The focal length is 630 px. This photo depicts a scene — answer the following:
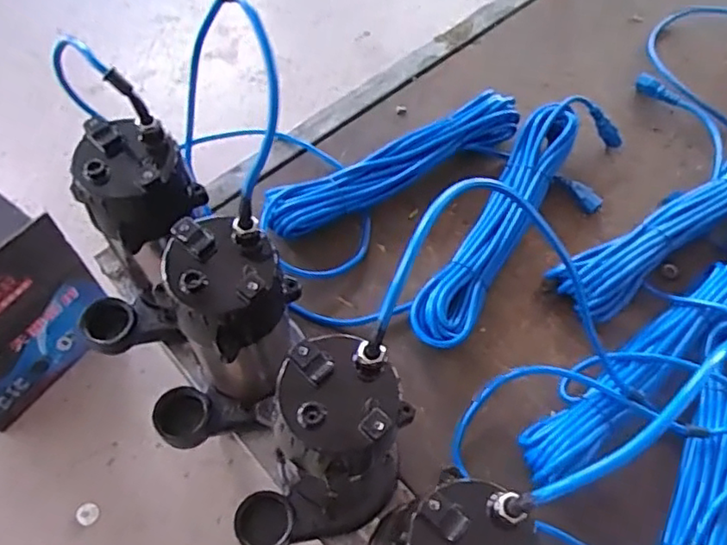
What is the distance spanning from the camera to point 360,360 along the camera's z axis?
1.381 feet

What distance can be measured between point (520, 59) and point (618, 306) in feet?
1.40

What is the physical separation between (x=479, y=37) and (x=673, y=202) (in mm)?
390

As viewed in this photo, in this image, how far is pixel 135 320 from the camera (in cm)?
65.8

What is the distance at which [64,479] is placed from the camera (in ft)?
4.48

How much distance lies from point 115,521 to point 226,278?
3.614 ft

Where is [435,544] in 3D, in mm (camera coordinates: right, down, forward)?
(45, 169, 383)

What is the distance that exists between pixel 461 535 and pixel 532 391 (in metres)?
0.33

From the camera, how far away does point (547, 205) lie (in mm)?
793

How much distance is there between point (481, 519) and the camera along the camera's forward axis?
0.39 metres

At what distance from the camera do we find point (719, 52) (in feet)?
3.14

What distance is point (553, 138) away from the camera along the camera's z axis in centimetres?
79.5

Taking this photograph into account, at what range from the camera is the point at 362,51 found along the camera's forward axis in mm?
2262

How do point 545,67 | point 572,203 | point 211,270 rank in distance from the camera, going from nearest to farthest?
point 211,270 → point 572,203 → point 545,67

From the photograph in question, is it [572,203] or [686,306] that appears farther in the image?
[572,203]

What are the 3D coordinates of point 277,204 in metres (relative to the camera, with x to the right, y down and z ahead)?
(-0.101, -0.079, 0.732)

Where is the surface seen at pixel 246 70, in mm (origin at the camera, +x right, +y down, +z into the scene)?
(-382, -657, 2053)

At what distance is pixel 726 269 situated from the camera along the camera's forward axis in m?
0.71

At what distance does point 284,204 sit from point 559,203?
34.6 centimetres

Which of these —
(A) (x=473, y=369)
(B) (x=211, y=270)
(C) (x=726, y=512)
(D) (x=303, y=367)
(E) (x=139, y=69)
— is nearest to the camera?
(D) (x=303, y=367)

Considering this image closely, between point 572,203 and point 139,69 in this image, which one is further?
point 139,69

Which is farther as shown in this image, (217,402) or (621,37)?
(621,37)

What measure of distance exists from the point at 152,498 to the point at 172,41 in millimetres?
1442
